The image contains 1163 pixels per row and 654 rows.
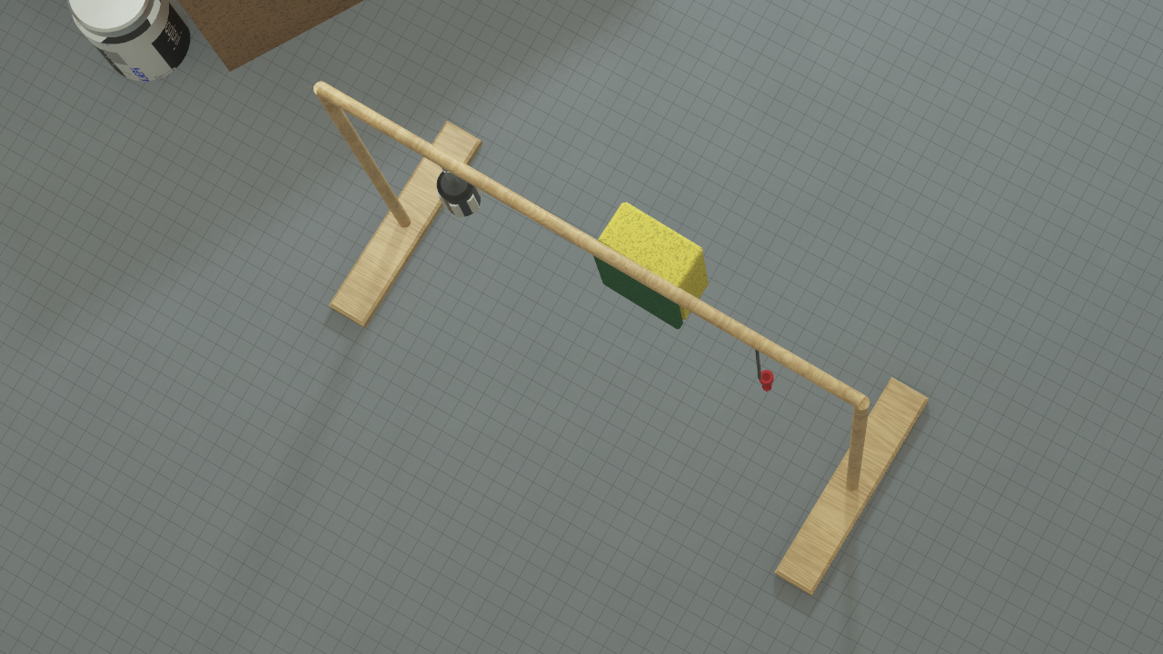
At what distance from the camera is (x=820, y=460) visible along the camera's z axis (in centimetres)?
173.7

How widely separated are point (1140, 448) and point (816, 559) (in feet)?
0.781

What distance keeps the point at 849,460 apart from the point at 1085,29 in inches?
15.76

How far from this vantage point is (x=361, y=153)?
160.0cm

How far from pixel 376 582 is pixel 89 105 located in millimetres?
420

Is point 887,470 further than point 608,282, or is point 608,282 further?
point 887,470

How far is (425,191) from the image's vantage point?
5.876ft

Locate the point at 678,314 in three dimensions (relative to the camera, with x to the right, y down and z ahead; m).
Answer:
(0.058, -0.007, 1.492)

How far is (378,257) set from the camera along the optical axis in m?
1.784

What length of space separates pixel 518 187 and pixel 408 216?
0.276 feet

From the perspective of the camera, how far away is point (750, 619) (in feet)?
5.635

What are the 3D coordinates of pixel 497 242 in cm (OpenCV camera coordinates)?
(-6.1, -6.1, 179.1)

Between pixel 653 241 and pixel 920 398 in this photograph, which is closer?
pixel 653 241

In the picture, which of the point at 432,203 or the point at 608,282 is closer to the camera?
the point at 608,282

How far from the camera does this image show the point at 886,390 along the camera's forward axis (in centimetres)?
173.1

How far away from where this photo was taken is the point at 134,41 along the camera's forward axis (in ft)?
5.753

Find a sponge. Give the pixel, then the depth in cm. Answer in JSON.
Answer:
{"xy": [654, 257], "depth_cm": 145.0}

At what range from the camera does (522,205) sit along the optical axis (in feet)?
4.750
